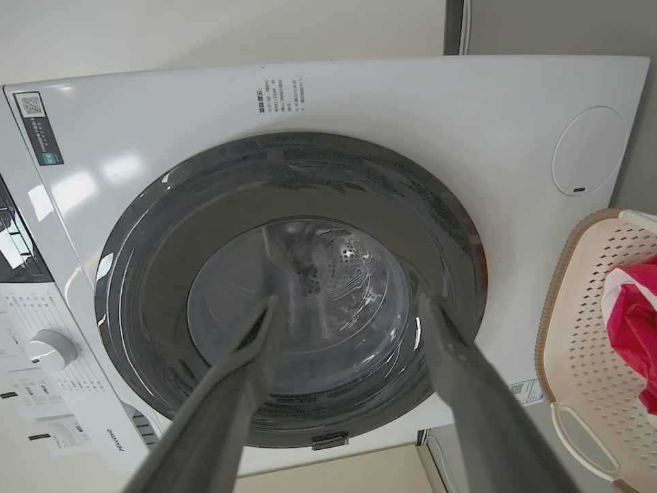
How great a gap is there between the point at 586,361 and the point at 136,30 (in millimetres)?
818

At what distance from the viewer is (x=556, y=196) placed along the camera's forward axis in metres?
0.41

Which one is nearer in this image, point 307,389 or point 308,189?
point 308,189

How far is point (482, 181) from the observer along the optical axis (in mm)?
388

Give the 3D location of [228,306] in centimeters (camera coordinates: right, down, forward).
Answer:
(-13.0, 7.9, 45.2)

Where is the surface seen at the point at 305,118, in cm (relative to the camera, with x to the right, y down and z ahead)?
(-2.2, -12.6, 33.5)

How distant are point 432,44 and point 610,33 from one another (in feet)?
0.95

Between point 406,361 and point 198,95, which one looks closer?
point 198,95

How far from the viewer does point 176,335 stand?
0.42 m

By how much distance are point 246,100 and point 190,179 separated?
3.60 inches

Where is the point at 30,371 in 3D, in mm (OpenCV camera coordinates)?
(-423, 177, 484)

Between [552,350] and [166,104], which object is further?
[552,350]

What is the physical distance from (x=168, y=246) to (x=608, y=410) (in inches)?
22.53

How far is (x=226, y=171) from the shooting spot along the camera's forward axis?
324mm

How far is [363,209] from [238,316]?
0.23 m

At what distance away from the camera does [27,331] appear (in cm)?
43.1

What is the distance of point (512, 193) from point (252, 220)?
1.015 feet

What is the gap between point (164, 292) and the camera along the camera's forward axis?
0.38 m

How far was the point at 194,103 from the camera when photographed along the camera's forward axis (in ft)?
1.05

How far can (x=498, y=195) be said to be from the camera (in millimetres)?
397

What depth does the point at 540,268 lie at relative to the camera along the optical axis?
1.494 feet
